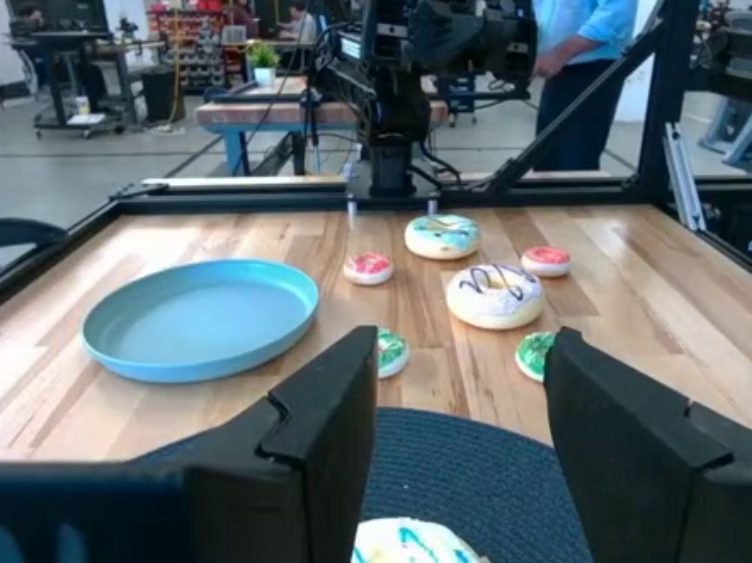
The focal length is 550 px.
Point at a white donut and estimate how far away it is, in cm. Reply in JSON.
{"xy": [494, 293], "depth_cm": 46.3}
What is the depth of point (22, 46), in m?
4.330
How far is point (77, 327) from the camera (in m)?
0.473
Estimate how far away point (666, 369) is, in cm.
40.9
